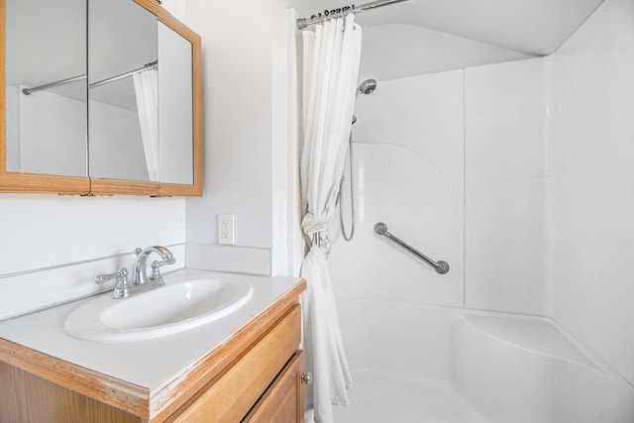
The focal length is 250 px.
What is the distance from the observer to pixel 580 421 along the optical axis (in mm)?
1027

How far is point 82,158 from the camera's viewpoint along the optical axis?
2.29 ft

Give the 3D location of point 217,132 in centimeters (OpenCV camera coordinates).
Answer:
(-43, -34, 109)

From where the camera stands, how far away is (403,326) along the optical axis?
156 centimetres

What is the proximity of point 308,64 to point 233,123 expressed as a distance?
0.43m

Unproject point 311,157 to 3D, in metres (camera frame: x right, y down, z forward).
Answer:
(-0.02, -0.24, 1.12)

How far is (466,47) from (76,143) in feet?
6.16

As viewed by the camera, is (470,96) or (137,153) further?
(470,96)

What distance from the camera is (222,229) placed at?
1.08 meters

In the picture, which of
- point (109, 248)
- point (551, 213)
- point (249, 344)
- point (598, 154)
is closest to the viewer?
point (249, 344)

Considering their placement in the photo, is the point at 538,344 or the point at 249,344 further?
the point at 538,344

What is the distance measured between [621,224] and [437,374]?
1142 millimetres

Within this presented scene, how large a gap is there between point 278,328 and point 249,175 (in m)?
0.60

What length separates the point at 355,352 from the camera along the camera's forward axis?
1.61 m

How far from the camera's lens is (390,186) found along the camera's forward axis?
161 centimetres

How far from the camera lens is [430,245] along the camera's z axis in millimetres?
1547

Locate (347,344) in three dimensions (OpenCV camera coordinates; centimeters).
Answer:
(19, 85, 161)

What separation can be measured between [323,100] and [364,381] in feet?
5.25

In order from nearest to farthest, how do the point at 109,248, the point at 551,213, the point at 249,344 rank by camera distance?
the point at 249,344
the point at 109,248
the point at 551,213

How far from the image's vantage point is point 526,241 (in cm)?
141

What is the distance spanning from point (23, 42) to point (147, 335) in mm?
731

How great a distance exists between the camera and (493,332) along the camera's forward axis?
1.30 meters

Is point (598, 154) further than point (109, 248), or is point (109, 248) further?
point (598, 154)
